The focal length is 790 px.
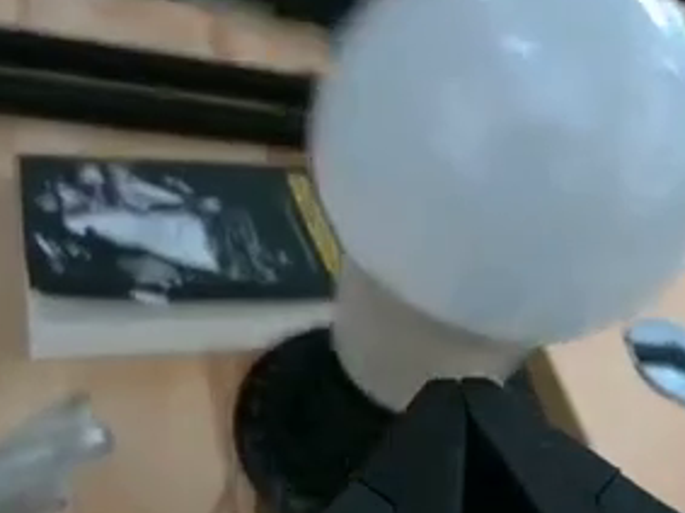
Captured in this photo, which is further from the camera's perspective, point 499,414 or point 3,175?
point 3,175

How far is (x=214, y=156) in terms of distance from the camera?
0.536 metres

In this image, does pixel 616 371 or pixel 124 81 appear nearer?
pixel 616 371

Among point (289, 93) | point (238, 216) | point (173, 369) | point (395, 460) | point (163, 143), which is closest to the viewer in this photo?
point (395, 460)

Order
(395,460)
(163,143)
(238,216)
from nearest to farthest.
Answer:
(395,460), (238,216), (163,143)

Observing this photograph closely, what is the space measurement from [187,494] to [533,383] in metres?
0.231

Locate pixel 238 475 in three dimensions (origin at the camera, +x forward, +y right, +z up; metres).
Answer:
(0.370, -0.048, -0.102)

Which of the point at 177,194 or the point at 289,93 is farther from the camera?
the point at 289,93

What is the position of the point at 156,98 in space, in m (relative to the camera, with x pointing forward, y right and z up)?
(0.537, -0.122, 0.105)

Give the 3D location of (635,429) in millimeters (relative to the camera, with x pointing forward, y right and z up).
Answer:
(460, 177, -104)

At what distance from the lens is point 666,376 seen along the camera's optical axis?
0.500 meters

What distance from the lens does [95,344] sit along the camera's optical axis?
1.293 ft

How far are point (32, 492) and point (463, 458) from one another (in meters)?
0.296

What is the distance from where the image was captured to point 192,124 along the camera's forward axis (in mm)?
540

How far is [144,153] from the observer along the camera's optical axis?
519 mm

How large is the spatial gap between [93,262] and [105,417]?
0.083 m

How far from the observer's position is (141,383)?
15.48 inches

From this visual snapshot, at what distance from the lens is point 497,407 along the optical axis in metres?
0.092

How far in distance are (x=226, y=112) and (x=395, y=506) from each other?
0.504 m

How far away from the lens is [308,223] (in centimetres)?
48.4

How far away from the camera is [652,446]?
454 mm

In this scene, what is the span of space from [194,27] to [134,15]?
4.7 cm

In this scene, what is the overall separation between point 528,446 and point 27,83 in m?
0.502
